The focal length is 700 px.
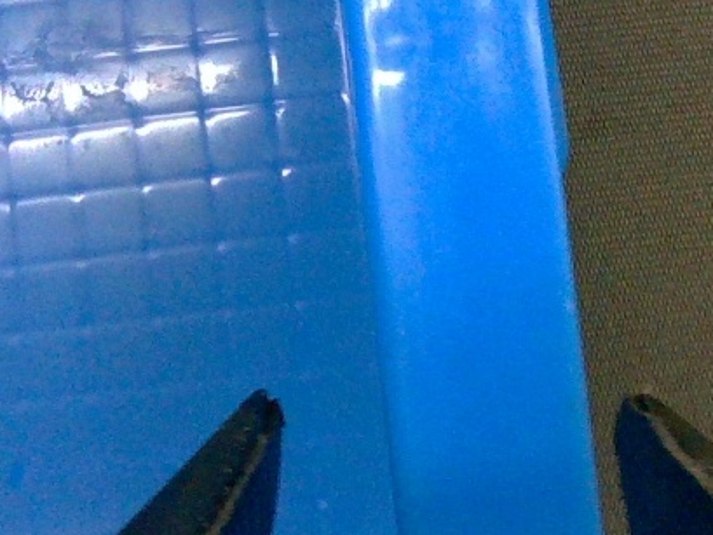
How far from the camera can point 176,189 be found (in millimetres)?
207

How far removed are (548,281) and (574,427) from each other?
1.6 centimetres

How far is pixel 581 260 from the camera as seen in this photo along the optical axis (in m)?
0.22

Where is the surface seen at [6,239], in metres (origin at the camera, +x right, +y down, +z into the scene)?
(-0.105, -0.008, 0.212)

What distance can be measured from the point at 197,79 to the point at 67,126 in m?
0.04

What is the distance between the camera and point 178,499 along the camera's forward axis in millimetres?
78

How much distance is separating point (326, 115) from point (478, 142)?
155mm

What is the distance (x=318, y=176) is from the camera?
8.32 inches

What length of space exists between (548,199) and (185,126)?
0.16 m

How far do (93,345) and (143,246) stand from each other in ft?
0.11

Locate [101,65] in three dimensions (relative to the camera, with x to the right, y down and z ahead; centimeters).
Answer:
(-7.6, -6.0, 20.9)

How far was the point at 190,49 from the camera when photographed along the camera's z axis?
0.21 metres

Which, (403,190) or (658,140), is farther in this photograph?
(658,140)

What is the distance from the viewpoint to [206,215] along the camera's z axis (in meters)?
0.21

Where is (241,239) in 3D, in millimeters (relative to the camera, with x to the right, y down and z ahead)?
(-34, -8, 207)

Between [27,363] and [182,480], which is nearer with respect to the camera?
[182,480]

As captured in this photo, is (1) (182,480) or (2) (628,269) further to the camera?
(2) (628,269)

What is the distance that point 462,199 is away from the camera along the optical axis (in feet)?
0.22

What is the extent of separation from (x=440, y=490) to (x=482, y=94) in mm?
39

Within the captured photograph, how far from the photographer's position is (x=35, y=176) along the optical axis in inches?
8.29

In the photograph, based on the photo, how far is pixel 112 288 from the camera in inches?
8.26
